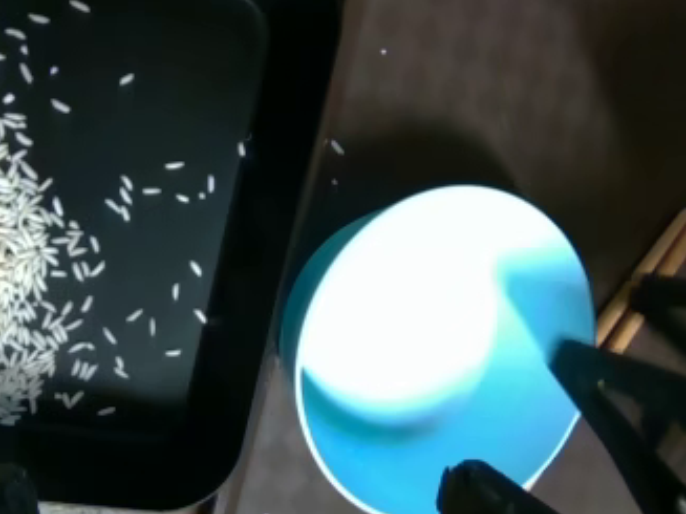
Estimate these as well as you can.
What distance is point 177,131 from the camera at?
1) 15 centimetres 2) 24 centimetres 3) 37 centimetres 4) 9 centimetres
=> 2
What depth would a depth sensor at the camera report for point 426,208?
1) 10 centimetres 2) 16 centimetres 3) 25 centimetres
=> 3
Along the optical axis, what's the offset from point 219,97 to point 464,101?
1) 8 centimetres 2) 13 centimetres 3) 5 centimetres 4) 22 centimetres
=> 3
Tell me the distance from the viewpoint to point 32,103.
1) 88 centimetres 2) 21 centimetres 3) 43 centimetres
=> 2
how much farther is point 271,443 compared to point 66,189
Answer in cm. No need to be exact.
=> 5 centimetres
